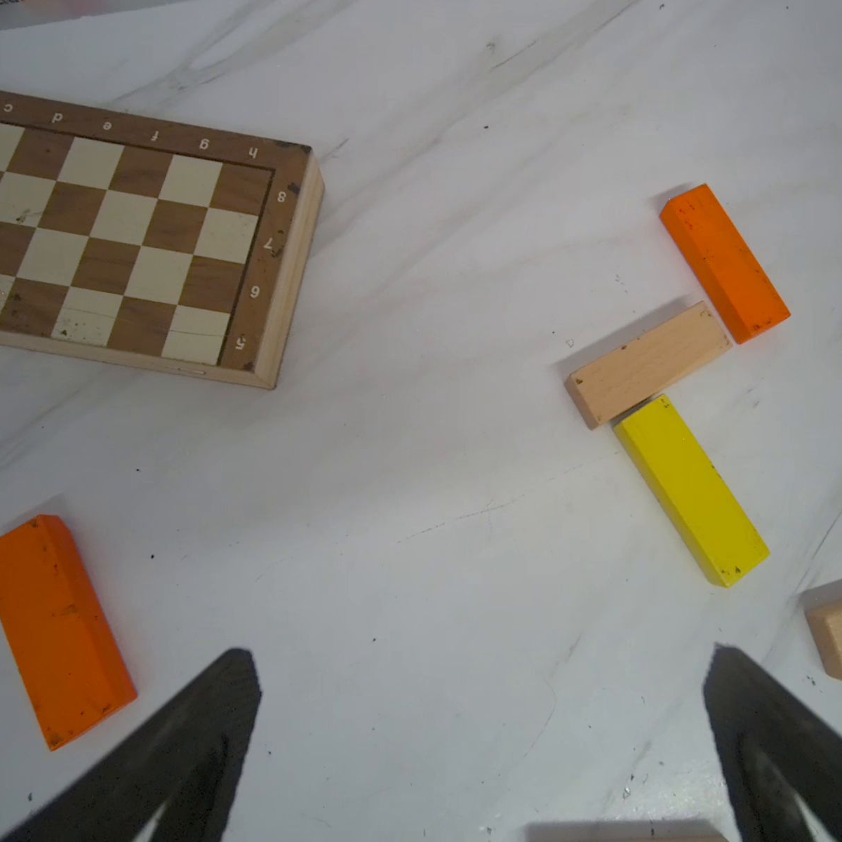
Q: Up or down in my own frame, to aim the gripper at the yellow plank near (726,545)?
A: down
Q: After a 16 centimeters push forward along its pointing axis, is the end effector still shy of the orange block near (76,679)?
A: no
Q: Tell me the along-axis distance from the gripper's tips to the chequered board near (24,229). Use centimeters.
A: about 17.9 centimeters
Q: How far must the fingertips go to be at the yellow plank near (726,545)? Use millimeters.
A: about 179 millimeters
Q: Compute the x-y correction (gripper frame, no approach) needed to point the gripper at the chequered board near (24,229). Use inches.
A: left by 8.8 inches; up by 2.3 inches
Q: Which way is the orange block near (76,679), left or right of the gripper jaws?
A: left
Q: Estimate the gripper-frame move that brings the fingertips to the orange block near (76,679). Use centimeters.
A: left by 17.1 centimeters; down by 9.6 centimeters; forward by 6.7 centimeters
